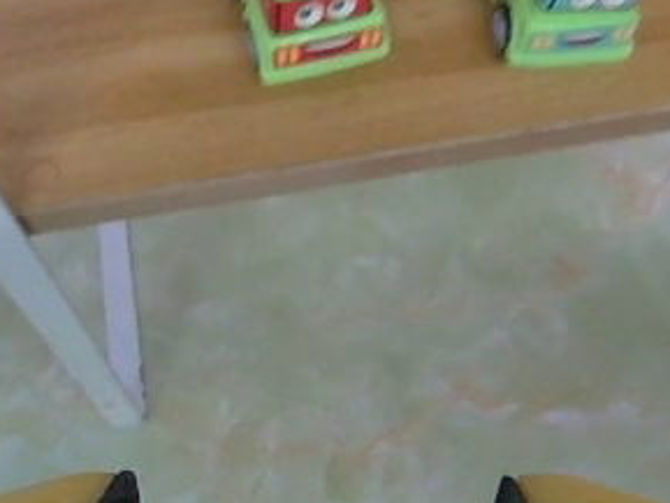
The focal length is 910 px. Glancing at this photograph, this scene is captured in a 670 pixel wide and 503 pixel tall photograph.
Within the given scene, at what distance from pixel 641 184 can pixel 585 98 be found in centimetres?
18.9

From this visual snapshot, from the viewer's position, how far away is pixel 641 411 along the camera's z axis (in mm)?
344

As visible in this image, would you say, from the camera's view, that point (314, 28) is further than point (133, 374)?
No

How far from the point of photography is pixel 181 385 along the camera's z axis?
13.45 inches

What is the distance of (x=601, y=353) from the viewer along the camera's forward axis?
352mm

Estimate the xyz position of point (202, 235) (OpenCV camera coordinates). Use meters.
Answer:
(-0.053, -0.007, 0.365)

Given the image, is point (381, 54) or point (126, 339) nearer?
point (381, 54)

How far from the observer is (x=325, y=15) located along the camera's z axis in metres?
0.19

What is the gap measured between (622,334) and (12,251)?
242 mm

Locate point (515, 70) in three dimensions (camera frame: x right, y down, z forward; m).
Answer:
(0.041, -0.042, 0.208)

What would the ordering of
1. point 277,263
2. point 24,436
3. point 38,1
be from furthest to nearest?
point 277,263, point 24,436, point 38,1

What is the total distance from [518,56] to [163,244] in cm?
20.0

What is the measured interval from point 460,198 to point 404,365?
2.94 inches

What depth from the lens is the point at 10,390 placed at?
33.9cm

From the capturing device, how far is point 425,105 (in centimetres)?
20.4

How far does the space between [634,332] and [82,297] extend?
0.699 feet

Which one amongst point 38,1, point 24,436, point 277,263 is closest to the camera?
point 38,1

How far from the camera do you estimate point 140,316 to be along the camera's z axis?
0.35 meters

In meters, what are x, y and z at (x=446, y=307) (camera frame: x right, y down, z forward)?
(0.043, 0.021, 0.357)

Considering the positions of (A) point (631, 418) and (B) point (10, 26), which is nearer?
(B) point (10, 26)

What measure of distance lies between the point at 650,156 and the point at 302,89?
0.23 m

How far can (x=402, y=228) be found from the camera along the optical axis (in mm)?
370

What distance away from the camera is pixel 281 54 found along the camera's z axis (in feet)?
0.64
